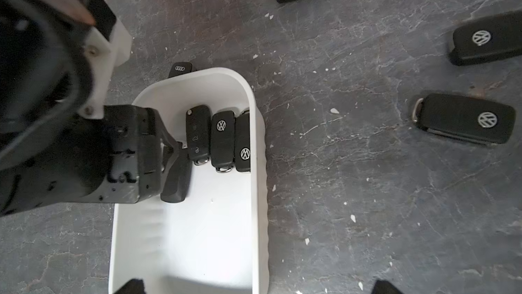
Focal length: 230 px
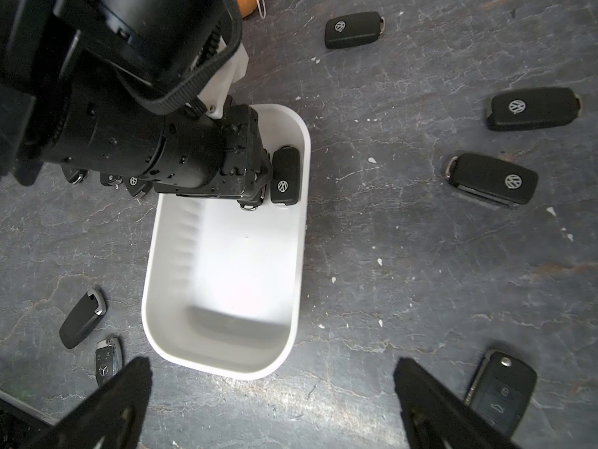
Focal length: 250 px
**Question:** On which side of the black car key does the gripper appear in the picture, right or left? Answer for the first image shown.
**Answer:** left

